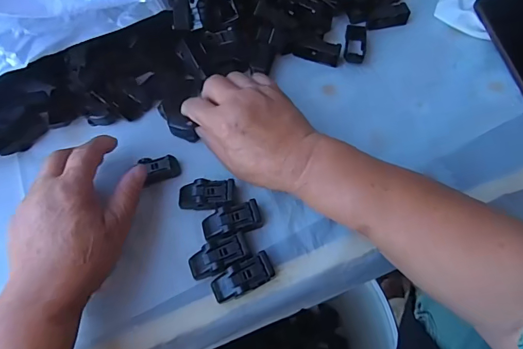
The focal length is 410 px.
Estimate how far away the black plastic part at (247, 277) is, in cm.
32.6
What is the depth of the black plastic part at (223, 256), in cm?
33.3
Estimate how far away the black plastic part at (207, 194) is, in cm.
36.0
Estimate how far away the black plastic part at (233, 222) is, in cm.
34.8
